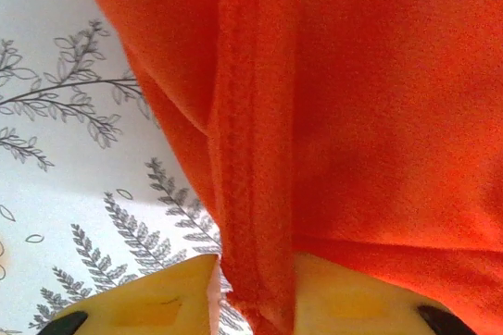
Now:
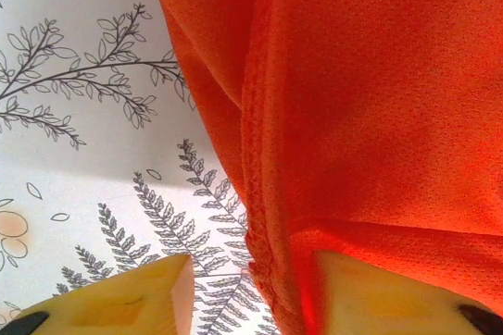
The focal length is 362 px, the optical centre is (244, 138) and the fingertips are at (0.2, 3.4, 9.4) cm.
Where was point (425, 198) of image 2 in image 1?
[404, 216]
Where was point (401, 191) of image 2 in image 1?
[378, 209]
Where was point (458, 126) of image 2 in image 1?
[433, 137]
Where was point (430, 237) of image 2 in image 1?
[412, 254]
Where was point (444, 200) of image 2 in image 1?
[424, 215]
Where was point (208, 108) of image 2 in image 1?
[173, 127]
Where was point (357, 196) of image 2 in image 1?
[331, 214]
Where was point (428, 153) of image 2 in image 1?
[403, 165]
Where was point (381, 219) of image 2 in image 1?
[357, 237]
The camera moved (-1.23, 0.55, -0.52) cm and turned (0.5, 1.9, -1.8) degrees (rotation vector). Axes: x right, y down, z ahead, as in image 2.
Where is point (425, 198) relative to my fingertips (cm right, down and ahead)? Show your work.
Match in image 1: (404, 216)
Lens distortion: small
With the camera's turn undone = (404, 216) rotated by (-0.5, -1.9, 1.8) degrees = (388, 223)
Disparity in x = 388 − 425 = -37 px
Pixels from centre = 388 − 244 = 144 px
Depth = (focal length × move right − pixels from centre × move ahead) / disparity = (362 × (-1.23) − 144 × (-0.52)) / (-37) = (-445.26 − (-74.88)) / (-37) = -370.38 / (-37) = 10.0 cm
Right of the camera = (x − centre x) × depth / focal length = (425 − 244) × 10.0 / 362 = 5.0 cm
Down from the camera = (y − centre y) × depth / focal length = (198 − 138) × 10.0 / 362 = 1.7 cm
From the fingertips = (right, down, depth) − fingertips = (5.0, 1.7, 10.0) − (0.2, 3.4, 9.4) = (4.8, -1.7, 0.6) cm
Would closing now pinch that exact spot? maybe
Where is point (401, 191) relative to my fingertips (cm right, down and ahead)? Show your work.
Match in image 1: (378, 209)
Lens distortion: small
With the camera's turn undone = (378, 209) rotated by (-0.5, -1.9, 1.8) degrees = (362, 215)
Disparity in x = 362 − 401 = -39 px
Pixels from centre = 362 − 244 = 118 px
Depth = (focal length × move right − pixels from centre × move ahead) / disparity = (362 × (-1.23) − 118 × (-0.52)) / (-39) = (-445.26 − (-61.36)) / (-39) = -383.9 / (-39) = 9.8 cm
Right of the camera = (x − centre x) × depth / focal length = (401 − 244) × 9.8 / 362 = 4.3 cm
Down from the camera = (y − centre y) × depth / focal length = (191 − 138) × 9.8 / 362 = 1.4 cm
From the fingertips = (right, down, depth) − fingertips = (4.3, 1.4, 9.8) − (0.2, 3.4, 9.4) = (4.1, -2.0, 0.4) cm
Would closing now pinch that exact spot? maybe
